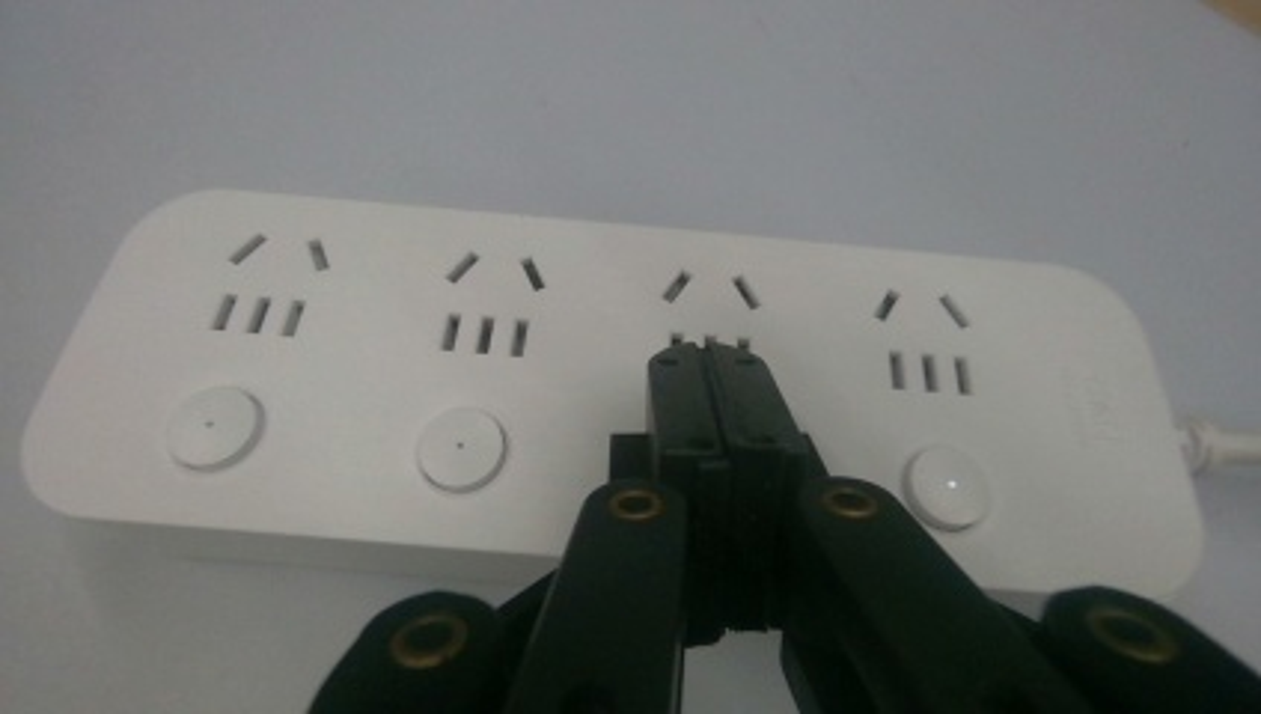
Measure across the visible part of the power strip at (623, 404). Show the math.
Real size ≈ 20.2 cm
Opposite edges: (62, 356), (1179, 453)
Apparent size = √((1179 − 62)² + (453 − 356)²) = 1121 px
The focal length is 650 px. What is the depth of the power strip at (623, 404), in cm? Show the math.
Depth = focal length × real size / apparent size = 650 × 20.2 / 1121 = 11.7 cm
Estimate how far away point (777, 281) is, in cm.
12.9
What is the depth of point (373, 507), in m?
0.10
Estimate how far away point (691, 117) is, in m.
0.19
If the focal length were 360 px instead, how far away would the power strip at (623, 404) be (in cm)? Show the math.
Depth = focal length × real size / apparent size = 360 × 20.2 / 1121 = 6.5 cm
